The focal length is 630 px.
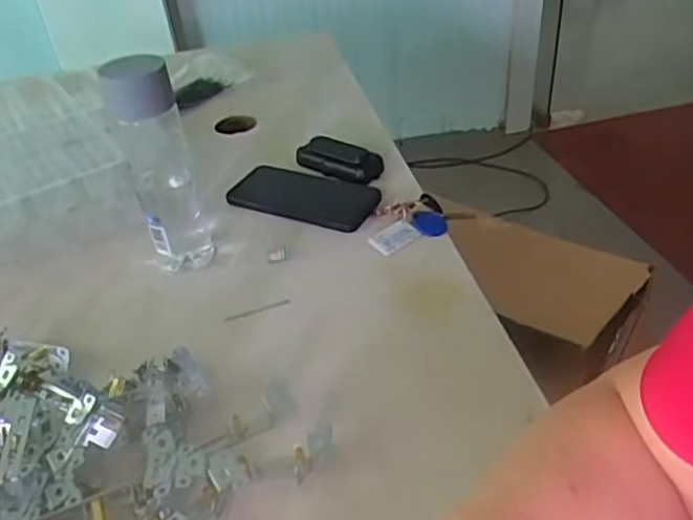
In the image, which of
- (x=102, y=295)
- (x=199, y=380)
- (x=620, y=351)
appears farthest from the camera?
(x=620, y=351)

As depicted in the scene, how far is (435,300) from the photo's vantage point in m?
0.56

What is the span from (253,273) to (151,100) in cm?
19.1

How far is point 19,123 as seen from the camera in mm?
811

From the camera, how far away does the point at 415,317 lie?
0.54 metres

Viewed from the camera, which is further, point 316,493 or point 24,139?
point 24,139

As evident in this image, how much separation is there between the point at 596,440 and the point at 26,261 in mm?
555

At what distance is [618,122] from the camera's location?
8.485 ft

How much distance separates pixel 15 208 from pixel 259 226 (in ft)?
0.81

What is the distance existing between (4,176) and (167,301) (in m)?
0.30

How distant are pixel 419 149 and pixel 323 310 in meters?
2.16

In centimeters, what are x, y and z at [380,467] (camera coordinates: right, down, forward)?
(2.3, 14.2, 43.1)

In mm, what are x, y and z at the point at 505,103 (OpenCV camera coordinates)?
(661, -650, 2608)

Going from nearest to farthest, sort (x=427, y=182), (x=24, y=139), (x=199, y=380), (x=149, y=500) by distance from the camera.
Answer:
1. (x=149, y=500)
2. (x=199, y=380)
3. (x=24, y=139)
4. (x=427, y=182)

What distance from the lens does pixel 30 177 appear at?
712 millimetres

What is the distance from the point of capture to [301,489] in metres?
0.42

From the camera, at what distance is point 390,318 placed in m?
0.54

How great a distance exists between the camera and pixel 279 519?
406 mm

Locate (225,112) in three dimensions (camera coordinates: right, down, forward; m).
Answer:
(-0.186, -0.228, 0.973)

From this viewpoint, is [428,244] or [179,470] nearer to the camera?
[179,470]

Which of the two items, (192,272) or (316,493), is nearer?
(316,493)

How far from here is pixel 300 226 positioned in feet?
2.22

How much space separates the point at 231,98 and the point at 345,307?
51.3cm
